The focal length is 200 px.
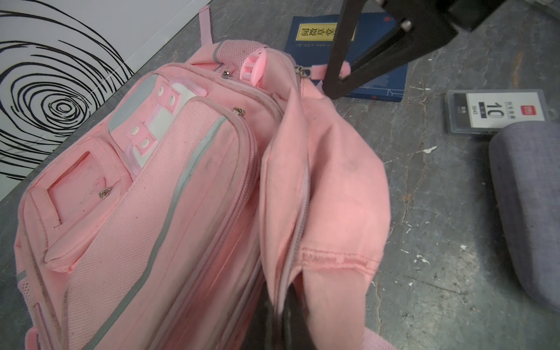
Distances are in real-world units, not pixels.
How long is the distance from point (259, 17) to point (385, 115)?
310mm

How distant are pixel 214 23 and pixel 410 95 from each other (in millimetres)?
397

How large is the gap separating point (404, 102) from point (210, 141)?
0.835 ft

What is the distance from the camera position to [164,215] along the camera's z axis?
0.164 meters

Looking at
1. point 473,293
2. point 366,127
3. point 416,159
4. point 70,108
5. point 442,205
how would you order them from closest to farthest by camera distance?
point 473,293
point 442,205
point 416,159
point 366,127
point 70,108

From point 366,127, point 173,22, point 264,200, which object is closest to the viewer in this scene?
point 264,200

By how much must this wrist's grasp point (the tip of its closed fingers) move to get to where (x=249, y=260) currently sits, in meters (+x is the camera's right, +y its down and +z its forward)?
(-0.017, -0.002, 0.029)

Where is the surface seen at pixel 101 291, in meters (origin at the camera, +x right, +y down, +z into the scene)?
(-0.150, 0.089, 0.165)

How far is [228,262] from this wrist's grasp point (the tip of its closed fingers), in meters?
0.052

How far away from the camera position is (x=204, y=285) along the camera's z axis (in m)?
0.132

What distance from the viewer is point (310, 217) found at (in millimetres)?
94

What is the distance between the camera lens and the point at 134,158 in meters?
0.238

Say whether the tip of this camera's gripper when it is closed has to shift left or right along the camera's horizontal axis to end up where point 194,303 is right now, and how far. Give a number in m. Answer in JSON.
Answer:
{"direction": "left", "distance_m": 0.056}

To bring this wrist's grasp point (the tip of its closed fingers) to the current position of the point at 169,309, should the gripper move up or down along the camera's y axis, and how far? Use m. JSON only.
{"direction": "down", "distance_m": 0.031}

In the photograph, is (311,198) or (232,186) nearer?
(311,198)

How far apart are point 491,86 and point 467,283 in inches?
8.85

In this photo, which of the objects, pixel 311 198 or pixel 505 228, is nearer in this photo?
pixel 311 198

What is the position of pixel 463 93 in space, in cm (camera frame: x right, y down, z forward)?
(22.5, -9.7, 23.7)

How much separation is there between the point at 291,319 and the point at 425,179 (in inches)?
9.06

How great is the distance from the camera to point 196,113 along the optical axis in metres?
0.176

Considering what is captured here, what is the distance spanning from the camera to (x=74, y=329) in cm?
15.9

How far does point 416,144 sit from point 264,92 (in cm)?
19.5

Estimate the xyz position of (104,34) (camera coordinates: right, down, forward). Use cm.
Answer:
(-34.0, -26.4, 38.2)

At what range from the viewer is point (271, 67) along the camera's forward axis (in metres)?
0.172

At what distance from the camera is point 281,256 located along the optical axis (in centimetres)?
8.4

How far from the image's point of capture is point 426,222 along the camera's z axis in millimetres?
209

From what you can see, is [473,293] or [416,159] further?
[416,159]
